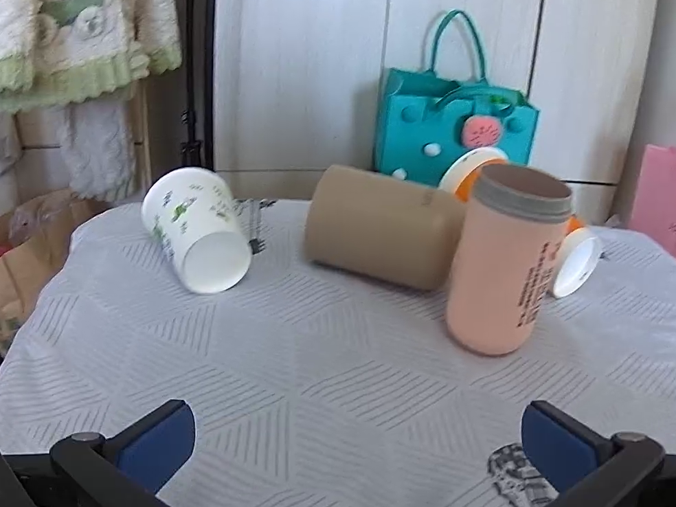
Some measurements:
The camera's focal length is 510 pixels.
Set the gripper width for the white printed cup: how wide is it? ~2.4 in
